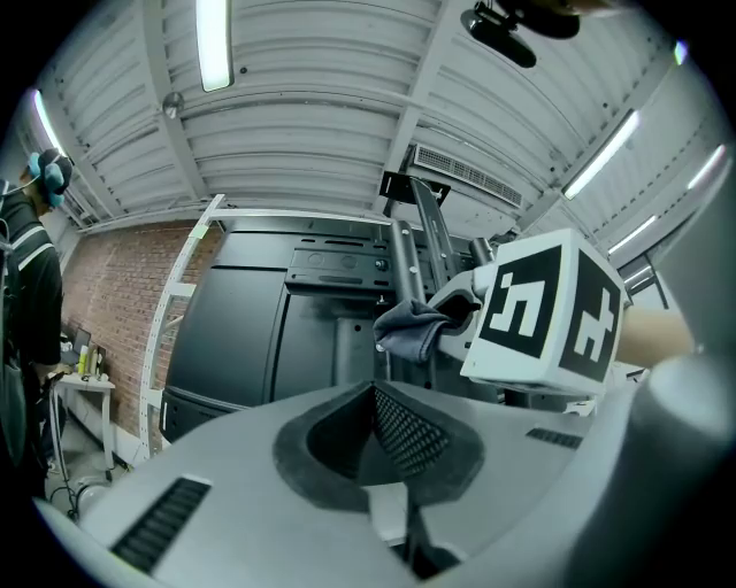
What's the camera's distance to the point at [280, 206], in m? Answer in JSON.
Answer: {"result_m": 1.63}
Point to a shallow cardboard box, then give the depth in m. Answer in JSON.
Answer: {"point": null, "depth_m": null}
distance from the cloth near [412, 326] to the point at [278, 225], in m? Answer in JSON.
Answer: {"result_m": 0.52}
